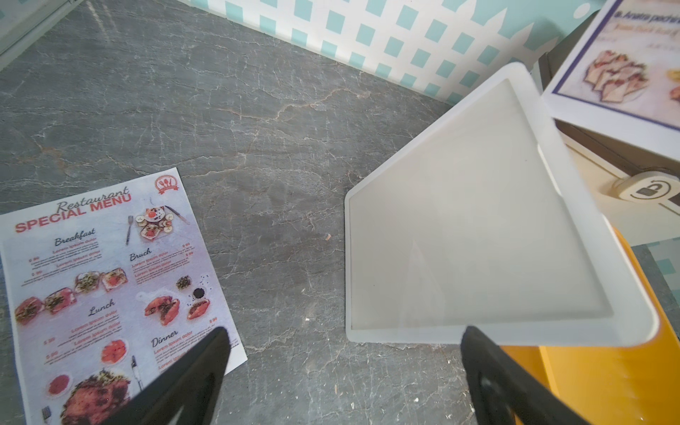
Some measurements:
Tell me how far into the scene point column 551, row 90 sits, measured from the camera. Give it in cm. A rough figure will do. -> 16 centimeters
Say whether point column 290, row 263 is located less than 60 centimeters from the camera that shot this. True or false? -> true
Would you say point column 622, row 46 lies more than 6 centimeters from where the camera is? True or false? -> true
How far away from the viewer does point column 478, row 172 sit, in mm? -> 170 millimeters
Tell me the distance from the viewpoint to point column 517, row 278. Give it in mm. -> 135 millimeters
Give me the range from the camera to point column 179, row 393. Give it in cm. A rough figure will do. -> 7 centimeters
